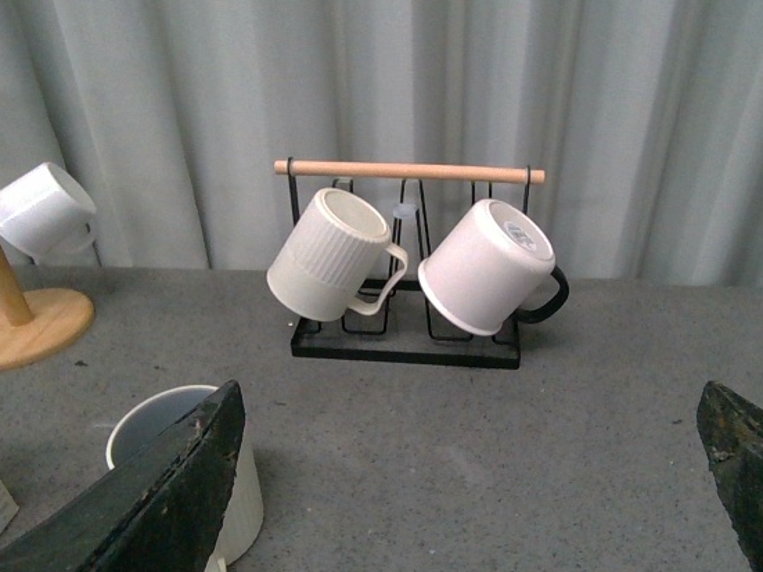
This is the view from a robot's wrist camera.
In the wrist camera view, aligning the jaws with the cup located at x=243, y=507 takes a move of 11.7 centimeters to the left and 23.3 centimeters down.
